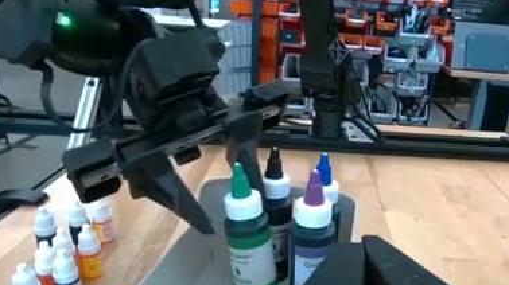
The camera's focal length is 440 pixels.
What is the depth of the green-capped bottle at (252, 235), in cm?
32.7
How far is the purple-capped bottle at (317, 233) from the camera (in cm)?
31.4
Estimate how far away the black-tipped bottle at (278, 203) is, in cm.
38.0
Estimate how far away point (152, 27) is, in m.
0.355
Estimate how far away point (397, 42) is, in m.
2.162
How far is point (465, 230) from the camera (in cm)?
51.0
